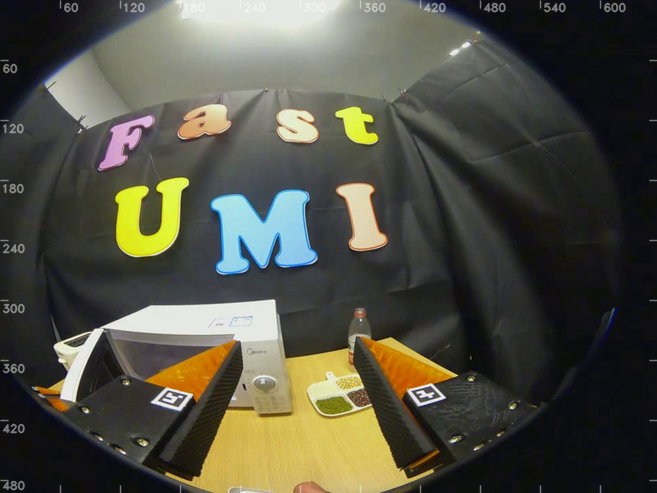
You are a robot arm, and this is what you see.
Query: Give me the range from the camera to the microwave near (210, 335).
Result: 31.1cm
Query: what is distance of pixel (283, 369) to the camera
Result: 34.1cm
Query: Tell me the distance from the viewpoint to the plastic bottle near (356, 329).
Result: 54.7cm
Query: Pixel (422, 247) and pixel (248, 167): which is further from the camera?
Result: pixel (422, 247)
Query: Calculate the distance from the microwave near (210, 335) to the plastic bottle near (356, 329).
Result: 37.5cm
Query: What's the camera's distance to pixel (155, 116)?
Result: 60.3cm
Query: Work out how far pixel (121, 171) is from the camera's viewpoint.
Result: 53.5cm
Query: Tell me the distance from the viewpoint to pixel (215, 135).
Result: 68.8cm
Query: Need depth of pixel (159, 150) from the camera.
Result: 60.4cm
